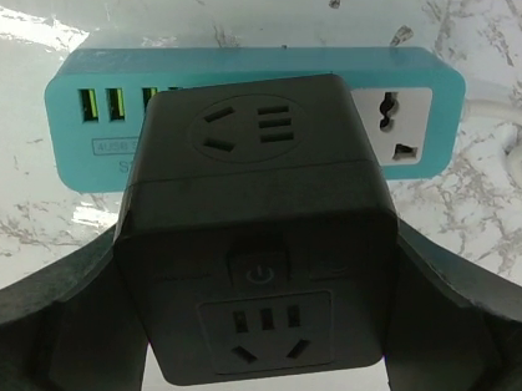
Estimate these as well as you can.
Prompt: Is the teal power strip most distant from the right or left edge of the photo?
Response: right

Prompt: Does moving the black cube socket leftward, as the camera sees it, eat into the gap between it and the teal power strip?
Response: yes

